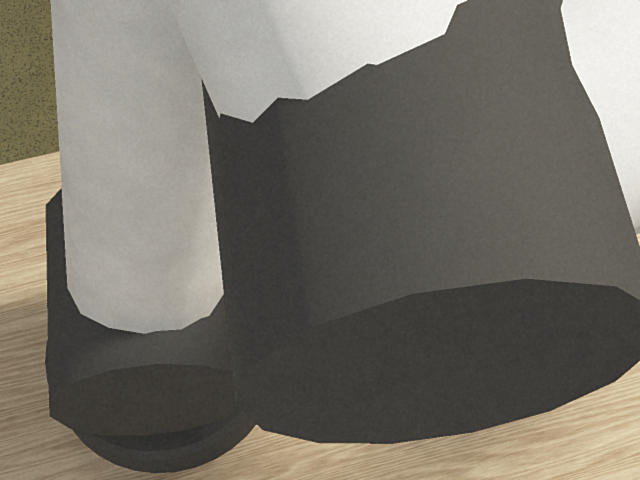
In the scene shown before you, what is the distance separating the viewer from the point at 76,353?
520 millimetres

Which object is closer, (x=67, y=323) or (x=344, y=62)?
(x=344, y=62)

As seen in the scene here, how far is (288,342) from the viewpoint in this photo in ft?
0.752

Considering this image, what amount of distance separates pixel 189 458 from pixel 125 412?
0.066 m

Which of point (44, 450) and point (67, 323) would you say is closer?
point (67, 323)

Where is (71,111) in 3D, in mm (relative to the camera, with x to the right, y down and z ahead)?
(-90, -46, 384)

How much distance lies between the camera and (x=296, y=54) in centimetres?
24.5

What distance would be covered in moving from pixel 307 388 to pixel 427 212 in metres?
0.058

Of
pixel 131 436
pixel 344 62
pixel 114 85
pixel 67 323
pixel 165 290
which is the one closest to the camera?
pixel 344 62

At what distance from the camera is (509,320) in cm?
23.5

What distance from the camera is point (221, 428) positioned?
60.5 centimetres

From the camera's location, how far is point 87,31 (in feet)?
1.104

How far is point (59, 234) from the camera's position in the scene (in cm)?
55.9

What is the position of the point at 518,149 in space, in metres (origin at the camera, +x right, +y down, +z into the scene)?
(0.044, -0.020, 0.234)

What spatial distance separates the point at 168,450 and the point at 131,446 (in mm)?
21

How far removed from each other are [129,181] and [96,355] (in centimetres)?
14.3

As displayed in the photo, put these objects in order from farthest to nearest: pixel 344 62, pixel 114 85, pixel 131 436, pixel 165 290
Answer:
pixel 131 436, pixel 165 290, pixel 114 85, pixel 344 62

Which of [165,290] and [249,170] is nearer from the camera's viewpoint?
[249,170]

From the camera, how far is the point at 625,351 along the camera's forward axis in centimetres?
26.4

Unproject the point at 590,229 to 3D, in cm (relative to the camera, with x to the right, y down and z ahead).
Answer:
(5.9, -0.2, 23.2)

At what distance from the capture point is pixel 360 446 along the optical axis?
2.085 feet

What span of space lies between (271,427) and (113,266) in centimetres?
20.2

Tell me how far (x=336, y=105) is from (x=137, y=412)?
357mm
